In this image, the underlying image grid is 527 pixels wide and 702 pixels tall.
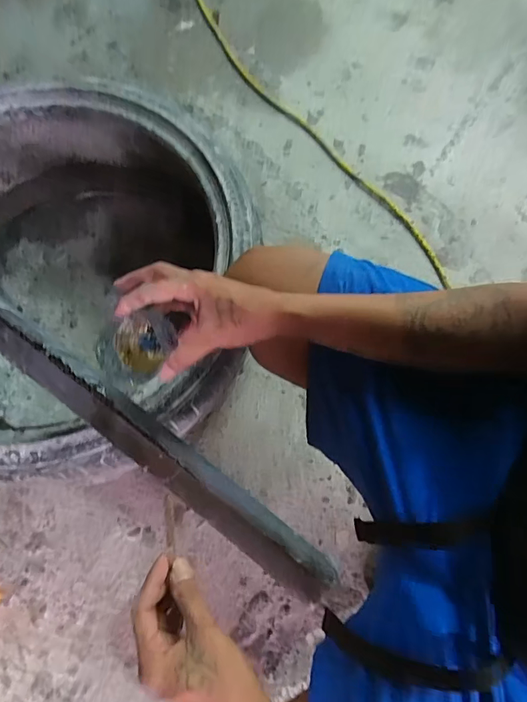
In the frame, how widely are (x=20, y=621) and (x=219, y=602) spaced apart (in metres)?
0.325

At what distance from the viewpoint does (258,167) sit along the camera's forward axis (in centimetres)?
91.8

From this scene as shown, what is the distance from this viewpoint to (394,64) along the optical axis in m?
1.003

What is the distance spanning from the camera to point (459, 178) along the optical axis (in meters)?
0.933

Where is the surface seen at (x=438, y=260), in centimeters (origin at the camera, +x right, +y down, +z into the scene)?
(33.9, -17.3, 88.0)

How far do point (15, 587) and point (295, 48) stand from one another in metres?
1.195

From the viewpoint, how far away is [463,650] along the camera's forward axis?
368 mm

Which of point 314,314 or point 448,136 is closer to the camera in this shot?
point 314,314

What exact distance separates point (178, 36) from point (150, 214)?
0.464 meters

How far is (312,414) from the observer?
493 mm

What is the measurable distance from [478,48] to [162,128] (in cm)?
80.6

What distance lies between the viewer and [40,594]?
0.652m

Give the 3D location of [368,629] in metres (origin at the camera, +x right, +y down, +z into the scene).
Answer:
(0.099, 0.272, 0.408)

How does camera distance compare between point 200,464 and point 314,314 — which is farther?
point 200,464

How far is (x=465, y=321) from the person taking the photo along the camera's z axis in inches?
15.07

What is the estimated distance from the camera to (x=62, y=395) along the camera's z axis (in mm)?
471

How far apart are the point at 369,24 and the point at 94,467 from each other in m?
1.128

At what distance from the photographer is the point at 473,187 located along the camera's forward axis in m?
0.927

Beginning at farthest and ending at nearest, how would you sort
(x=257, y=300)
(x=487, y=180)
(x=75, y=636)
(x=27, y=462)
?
(x=487, y=180)
(x=75, y=636)
(x=27, y=462)
(x=257, y=300)

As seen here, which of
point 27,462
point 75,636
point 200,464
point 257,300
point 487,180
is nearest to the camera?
point 257,300

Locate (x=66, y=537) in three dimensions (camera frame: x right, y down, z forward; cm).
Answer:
(-34.0, 32.2, 68.4)

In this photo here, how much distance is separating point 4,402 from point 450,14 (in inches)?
50.61

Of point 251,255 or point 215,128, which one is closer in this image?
point 251,255
